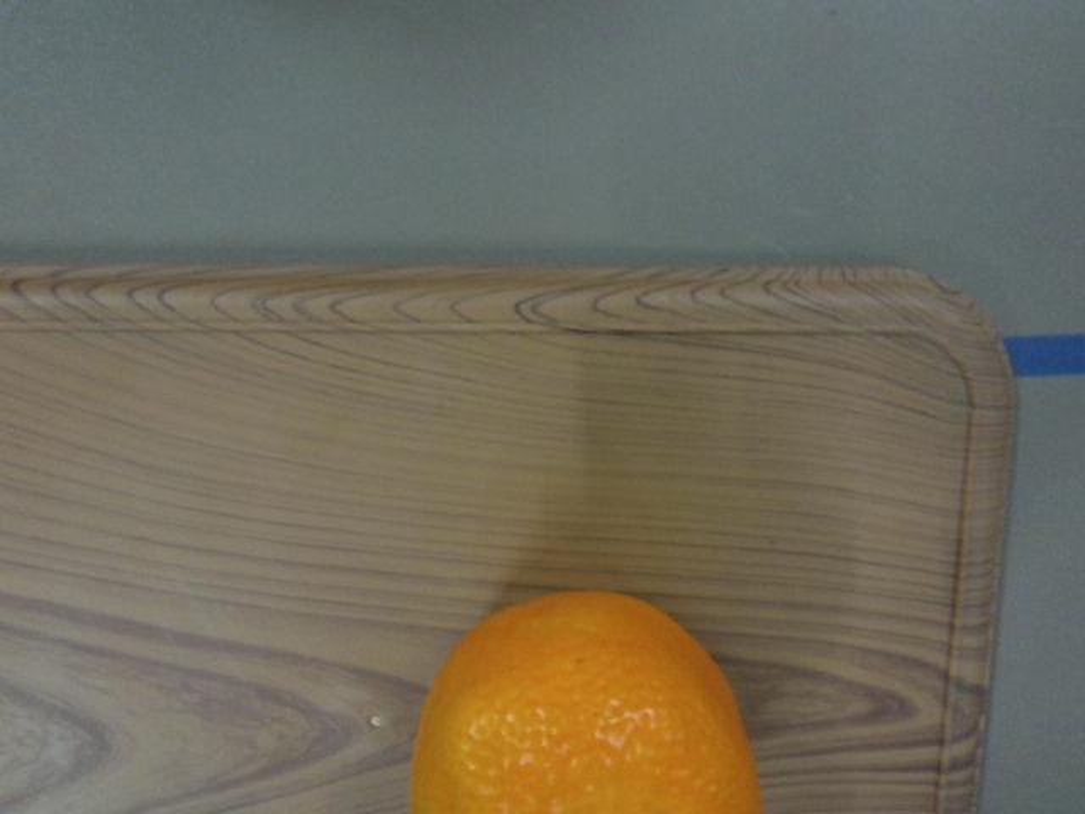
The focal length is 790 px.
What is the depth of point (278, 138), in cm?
18.5
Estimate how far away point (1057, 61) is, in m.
0.184
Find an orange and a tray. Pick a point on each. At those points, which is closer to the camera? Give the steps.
Orange: pixel (578, 704), depth ≈ 14.4 cm
Tray: pixel (280, 479), depth ≈ 18.4 cm
Comparison: 14.4 < 18.4
Closer: orange
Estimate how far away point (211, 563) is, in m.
0.187
